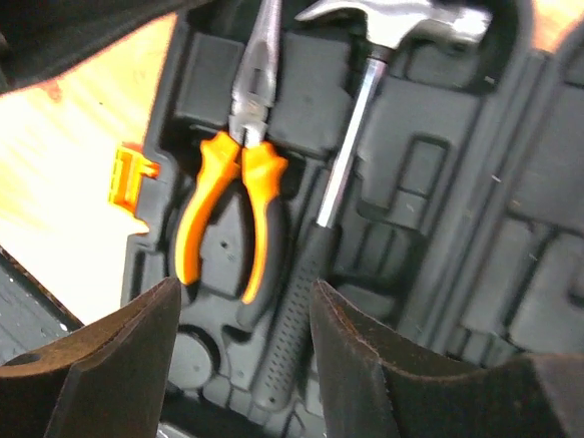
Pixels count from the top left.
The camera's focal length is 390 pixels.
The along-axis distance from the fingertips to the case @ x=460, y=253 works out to 1.9 cm.
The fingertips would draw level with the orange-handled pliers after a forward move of 5.8 cm.
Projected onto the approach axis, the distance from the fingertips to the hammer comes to 8.8 cm.
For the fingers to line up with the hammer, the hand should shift 6.1 cm to the right.
